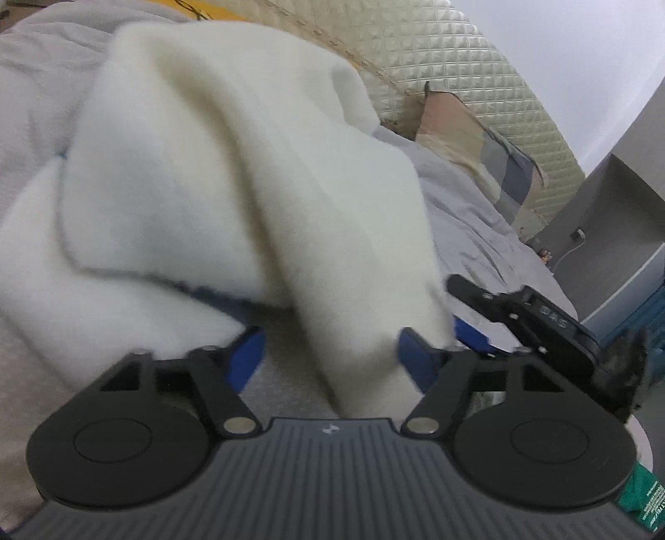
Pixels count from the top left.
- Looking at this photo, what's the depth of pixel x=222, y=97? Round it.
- Approx. 5 inches
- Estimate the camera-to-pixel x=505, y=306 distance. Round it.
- Approx. 8 inches
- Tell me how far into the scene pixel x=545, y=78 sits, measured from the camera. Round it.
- Approx. 35 inches
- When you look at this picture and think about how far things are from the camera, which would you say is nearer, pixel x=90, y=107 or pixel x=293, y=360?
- Pixel x=90, y=107
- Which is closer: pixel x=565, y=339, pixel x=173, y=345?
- Pixel x=173, y=345
